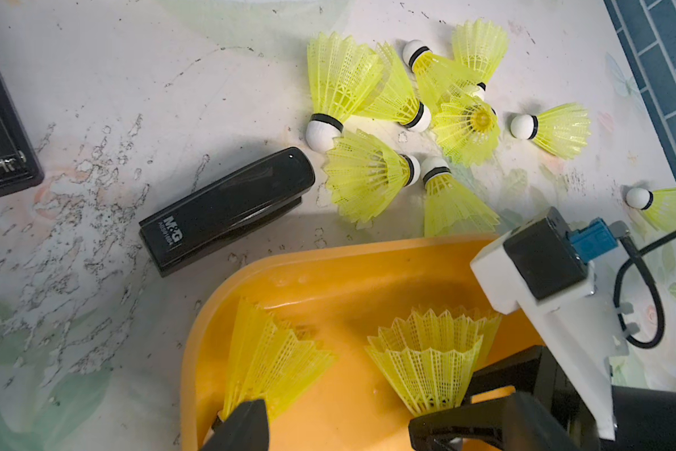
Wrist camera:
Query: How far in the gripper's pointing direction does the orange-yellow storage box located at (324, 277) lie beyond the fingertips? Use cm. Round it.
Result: 13 centimeters
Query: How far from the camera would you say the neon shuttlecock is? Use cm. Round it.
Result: 24 centimeters
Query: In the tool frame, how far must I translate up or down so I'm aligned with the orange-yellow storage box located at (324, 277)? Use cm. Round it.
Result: down 7 centimeters
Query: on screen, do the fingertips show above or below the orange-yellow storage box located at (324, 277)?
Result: below
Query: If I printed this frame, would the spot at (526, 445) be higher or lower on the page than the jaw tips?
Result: lower
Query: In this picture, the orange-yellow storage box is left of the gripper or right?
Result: left
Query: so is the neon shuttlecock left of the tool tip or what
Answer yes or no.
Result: no
